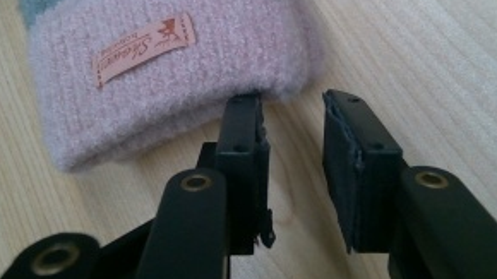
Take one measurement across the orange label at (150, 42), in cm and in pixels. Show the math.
Actual size ≈ 3.3 cm
Edge pixels: (93, 70), (191, 24)
Size in pixels = √((191 − 93)² + (70 − 24)²) = 108 px
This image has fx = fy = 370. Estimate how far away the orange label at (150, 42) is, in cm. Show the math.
Distance = focal length × actual size / size in pixels = 370 × 3.3 / 108 = 11.3 cm
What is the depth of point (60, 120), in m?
0.112
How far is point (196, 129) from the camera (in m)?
0.127
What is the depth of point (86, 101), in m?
0.112
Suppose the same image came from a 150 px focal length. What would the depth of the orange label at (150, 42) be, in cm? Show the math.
Distance = focal length × actual size / size in pixels = 150 × 3.3 / 108 = 4.6 cm
